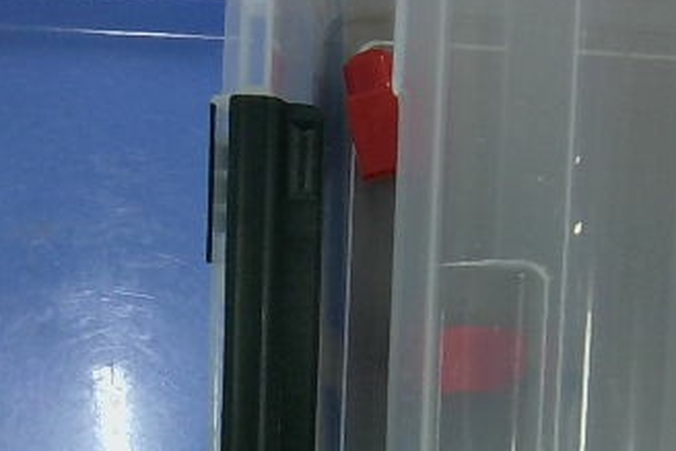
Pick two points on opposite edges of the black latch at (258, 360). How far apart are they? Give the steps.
Actual size ≈ 3.2 cm
Endpoints: (224, 359), (316, 364)
Size in the image = √((316 - 224)² + (364 - 359)²) = 92 px
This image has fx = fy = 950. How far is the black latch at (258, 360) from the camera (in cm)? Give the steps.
Depth = focal length · actual size / size in the image = 950 · 3.2 / 92 = 33.0 cm
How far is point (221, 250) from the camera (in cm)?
32.1
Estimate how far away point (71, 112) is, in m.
0.48
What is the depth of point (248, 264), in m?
0.32
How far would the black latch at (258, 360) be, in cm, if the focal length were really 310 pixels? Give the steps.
Depth = focal length · actual size / size in the image = 310 · 3.2 / 92 = 10.8 cm
